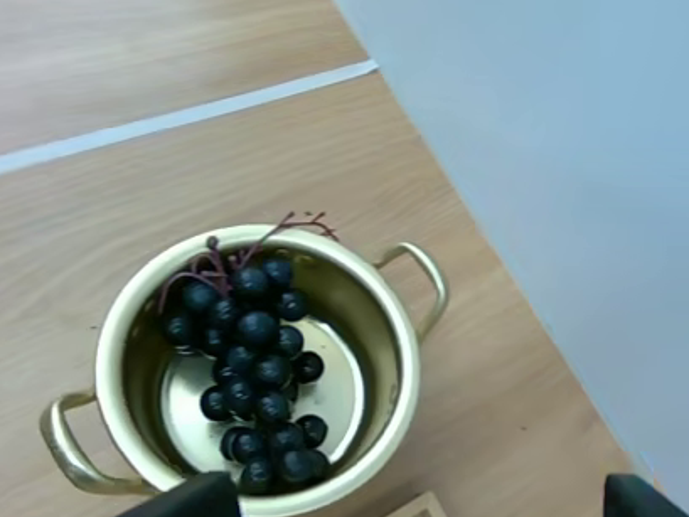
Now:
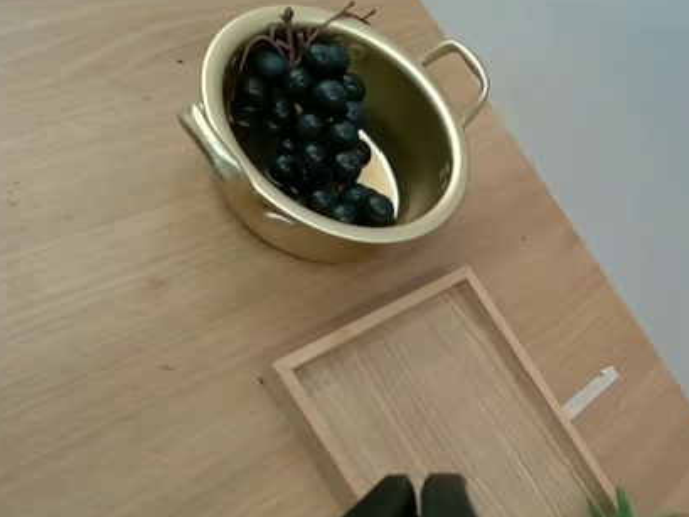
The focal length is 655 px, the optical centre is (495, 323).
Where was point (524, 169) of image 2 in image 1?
[535, 338]
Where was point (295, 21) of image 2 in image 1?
[223, 245]
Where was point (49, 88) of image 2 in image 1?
out of view
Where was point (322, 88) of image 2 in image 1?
[247, 321]
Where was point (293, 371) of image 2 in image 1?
out of view
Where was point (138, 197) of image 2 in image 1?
hidden
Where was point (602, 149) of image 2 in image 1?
[612, 330]
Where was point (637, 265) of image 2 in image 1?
[662, 462]
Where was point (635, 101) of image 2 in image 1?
[641, 287]
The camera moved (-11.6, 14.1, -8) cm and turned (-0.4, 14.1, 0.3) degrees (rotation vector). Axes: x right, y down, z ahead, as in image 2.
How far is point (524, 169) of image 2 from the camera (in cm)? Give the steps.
In image 1: (535, 338)
Lens distortion: small
Without the rotation = (535, 338) rotated by (0.4, -14.1, -0.3) degrees = (372, 334)
Parallax in y = 334 − 169 = 165 px
Pixels from centre = 334 − 323 = 11 px
Depth = (focal length × move down − pixels from centre × move ahead) / parallax = (655 × 14.1 − 11 × (-8)) / 165 = (9235.5 − (-88)) / 165 = 9323.5 / 165 = 56.5 cm
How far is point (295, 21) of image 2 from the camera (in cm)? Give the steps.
In image 1: (223, 245)
Lens distortion: small
Without the rotation = (223, 245) rotated by (0.4, -14.1, -0.3) degrees = (7, 230)
Parallax in x = 7 − 295 = -288 px
Pixels from centre = 7 − 495 = -488 px
Depth = (focal length × move right − pixels from centre × move ahead) / parallax = (655 × (-11.6) − (-488) × (-8)) / (-288) = (-7598 − 3904) / (-288) = -11502 / (-288) = 39.9 cm
